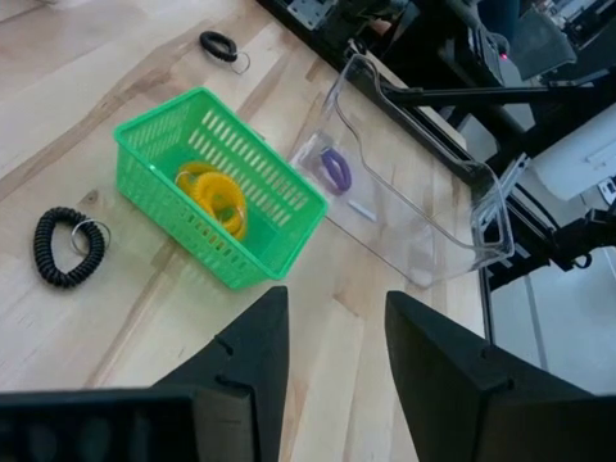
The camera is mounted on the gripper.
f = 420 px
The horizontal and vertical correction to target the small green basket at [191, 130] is 12 centimetres left and 2 centimetres up.
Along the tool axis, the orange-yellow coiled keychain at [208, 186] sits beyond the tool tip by 25 centimetres.
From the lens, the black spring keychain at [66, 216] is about 28 centimetres away.
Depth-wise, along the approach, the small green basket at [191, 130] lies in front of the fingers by 29 centimetres.
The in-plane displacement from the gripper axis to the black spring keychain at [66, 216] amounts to 18 centimetres left and 3 centimetres down.
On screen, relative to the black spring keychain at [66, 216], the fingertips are lower.
